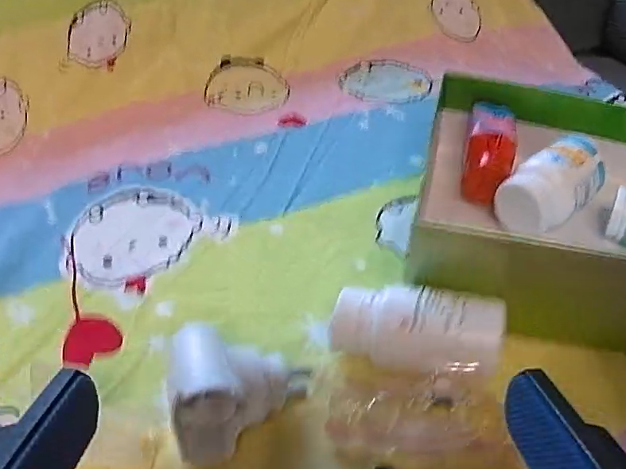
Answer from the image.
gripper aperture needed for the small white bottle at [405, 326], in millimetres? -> 41
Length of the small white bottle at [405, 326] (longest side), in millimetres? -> 85
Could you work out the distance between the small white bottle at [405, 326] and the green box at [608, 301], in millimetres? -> 113
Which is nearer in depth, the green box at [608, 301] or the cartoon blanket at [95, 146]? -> green box
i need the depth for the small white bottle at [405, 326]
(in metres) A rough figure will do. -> 0.22
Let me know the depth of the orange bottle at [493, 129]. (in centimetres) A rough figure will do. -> 34
